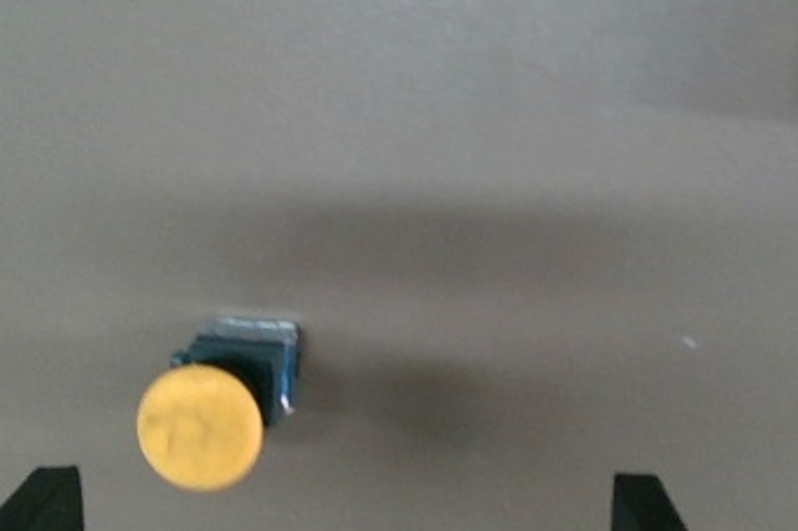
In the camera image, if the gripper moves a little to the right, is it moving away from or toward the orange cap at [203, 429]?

Away from

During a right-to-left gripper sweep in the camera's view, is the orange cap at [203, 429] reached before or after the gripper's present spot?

After

